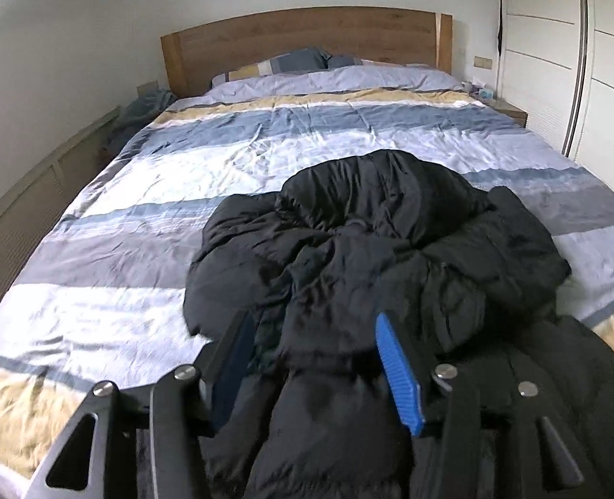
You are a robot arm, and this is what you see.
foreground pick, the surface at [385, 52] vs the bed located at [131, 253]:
The bed located at [131, 253]
